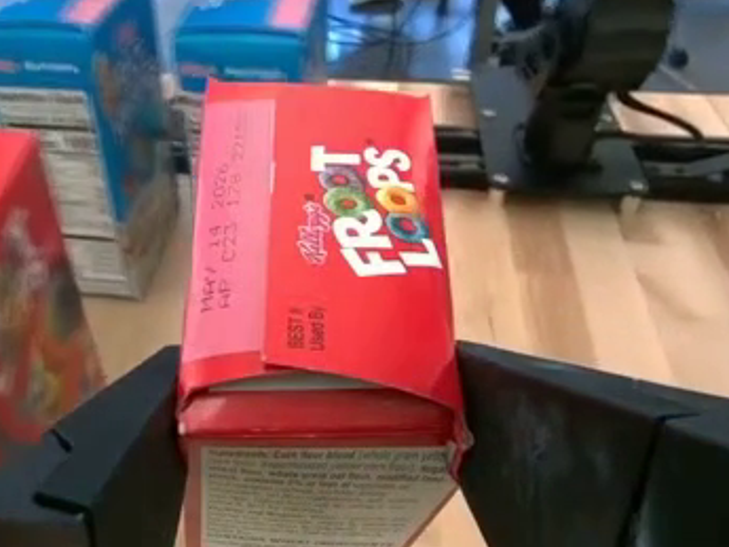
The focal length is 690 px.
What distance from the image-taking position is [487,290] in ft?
1.745

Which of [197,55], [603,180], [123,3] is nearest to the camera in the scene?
[197,55]

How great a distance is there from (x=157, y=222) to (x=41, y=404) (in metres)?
0.138

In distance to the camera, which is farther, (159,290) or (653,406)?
(159,290)

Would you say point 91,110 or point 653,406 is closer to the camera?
point 653,406

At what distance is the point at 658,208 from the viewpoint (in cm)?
61.9

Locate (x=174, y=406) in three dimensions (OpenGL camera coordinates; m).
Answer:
(-0.024, -0.017, -0.085)

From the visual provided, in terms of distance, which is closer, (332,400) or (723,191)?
(332,400)

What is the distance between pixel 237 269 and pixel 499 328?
420 millimetres

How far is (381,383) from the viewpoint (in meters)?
0.095

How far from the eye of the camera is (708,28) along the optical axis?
300.4 centimetres

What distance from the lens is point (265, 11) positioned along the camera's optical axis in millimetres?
221

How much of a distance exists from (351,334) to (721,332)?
483 millimetres

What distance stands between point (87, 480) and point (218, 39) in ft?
0.583

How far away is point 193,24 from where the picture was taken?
212mm

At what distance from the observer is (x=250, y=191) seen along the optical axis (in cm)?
11.0

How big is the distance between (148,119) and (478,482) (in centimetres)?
22.2

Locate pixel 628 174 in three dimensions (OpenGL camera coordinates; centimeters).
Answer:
(21.4, 8.3, -60.8)

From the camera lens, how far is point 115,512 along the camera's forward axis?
0.061 m

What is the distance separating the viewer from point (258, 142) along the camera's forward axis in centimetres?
11.6

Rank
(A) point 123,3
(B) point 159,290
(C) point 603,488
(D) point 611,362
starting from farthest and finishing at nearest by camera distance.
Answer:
(D) point 611,362
(B) point 159,290
(A) point 123,3
(C) point 603,488

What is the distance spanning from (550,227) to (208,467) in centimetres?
52.6

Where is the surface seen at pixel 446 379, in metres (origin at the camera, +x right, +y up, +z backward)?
(0.010, -0.014, -0.095)
